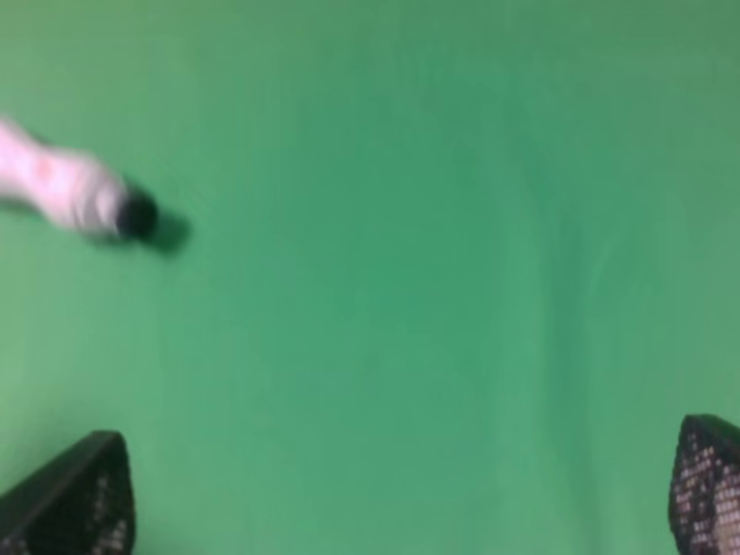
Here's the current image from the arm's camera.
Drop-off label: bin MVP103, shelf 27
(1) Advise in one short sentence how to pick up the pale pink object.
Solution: Move left until it is fully in view, then grip it gently across its narrow width.
(2) Report the point-to-point distance between the spot at (574, 93) and the black cap seen at (137, 216).
Solution: Around 26.1cm
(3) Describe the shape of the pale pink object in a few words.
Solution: long and roughly cylindrical
(4) Find which of the spot at (28, 472) and the spot at (43, 531) lies farther from the camera.
Solution: The spot at (28, 472)
(5) Tell me the distance from the viewpoint to the spot at (254, 31).
Solution: Around 45.1cm
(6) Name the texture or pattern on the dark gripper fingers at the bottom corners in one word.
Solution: speckled
(7) is the spot at (574, 93) closer than 100cm to the camera
True or false?
Solution: True
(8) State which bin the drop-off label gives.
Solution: bin MVP103
